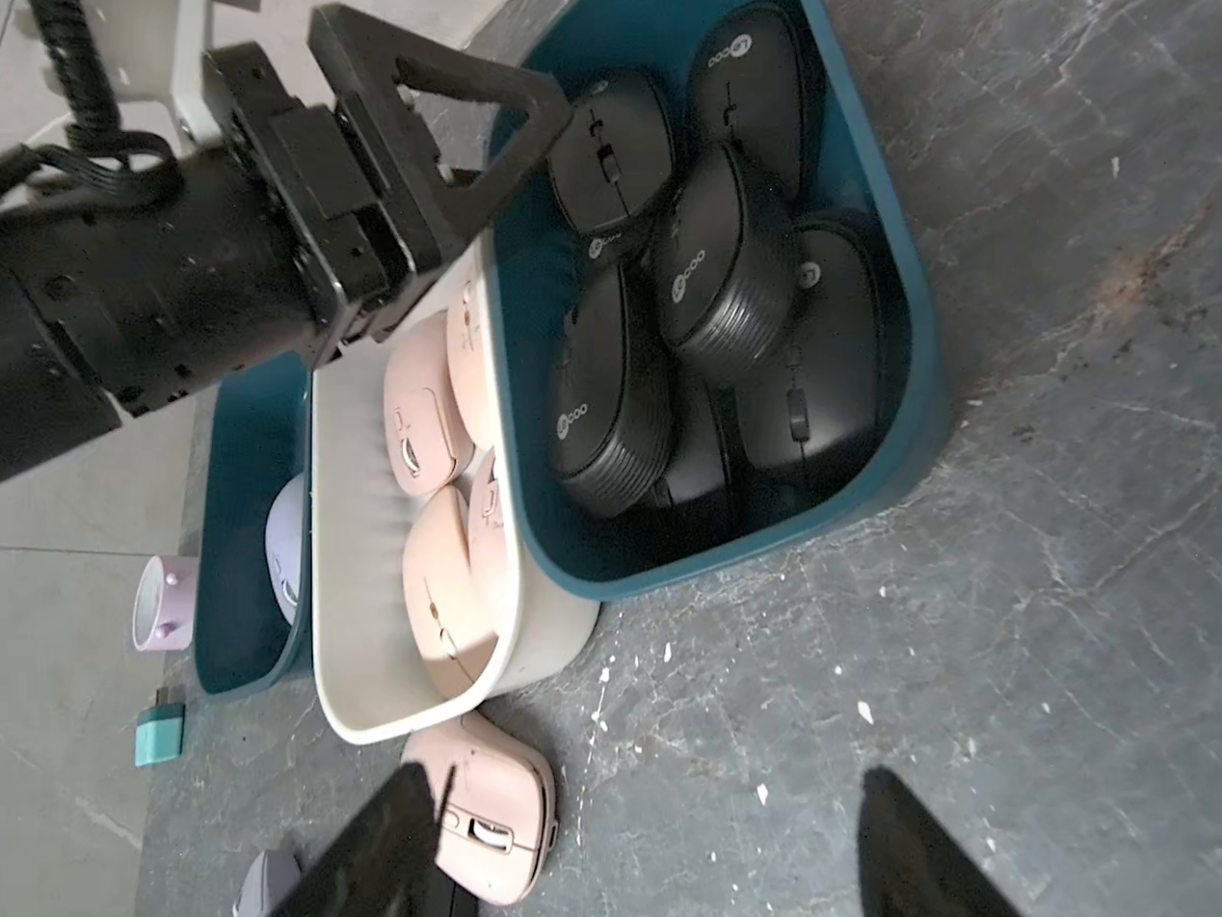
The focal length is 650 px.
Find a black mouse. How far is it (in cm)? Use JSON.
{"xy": [759, 85], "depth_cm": 26.0}
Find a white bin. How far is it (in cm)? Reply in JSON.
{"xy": [381, 700], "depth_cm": 33.1}
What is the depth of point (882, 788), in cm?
8.9
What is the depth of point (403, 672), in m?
0.35
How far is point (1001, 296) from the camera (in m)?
0.22
